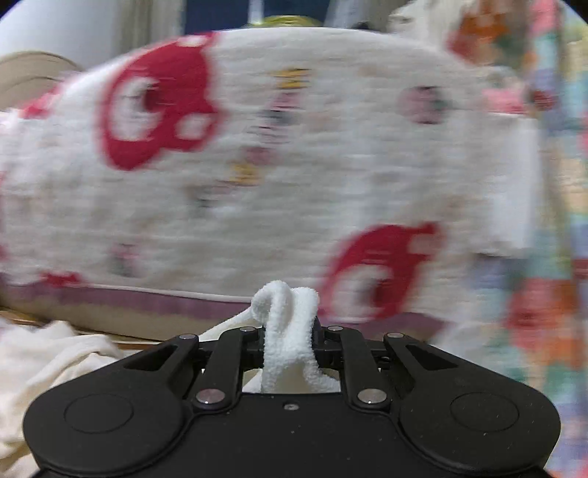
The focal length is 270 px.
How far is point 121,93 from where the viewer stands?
13.28 inches

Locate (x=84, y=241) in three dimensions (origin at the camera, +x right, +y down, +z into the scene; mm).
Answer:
(-404, -22, 429)

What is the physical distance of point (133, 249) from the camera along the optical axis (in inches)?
17.18

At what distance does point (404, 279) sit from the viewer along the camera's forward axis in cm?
43.6

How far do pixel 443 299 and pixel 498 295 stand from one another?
11.3cm

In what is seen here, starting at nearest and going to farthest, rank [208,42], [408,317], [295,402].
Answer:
[295,402], [208,42], [408,317]

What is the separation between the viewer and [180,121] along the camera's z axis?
355 millimetres

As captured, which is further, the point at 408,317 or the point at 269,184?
the point at 408,317

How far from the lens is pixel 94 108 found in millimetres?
342

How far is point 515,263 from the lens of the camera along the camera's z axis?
1.159 feet

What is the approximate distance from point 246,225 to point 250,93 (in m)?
0.20

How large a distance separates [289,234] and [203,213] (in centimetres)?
13.9

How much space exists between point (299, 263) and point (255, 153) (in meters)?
0.18

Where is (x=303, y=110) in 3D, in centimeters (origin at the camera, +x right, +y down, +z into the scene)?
(1.8, -19.9, 34.9)

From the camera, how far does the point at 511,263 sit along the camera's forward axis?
357 mm

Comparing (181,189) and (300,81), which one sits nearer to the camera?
(300,81)

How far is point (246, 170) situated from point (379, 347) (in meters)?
0.34

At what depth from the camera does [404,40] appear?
0.30 meters

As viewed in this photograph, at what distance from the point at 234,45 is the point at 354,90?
0.19 m

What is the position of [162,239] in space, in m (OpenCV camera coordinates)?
(-0.216, -0.022, 0.427)

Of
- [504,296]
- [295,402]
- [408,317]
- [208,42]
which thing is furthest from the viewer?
[408,317]

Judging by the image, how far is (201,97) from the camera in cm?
34.4

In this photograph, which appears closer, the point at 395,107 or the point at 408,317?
the point at 395,107
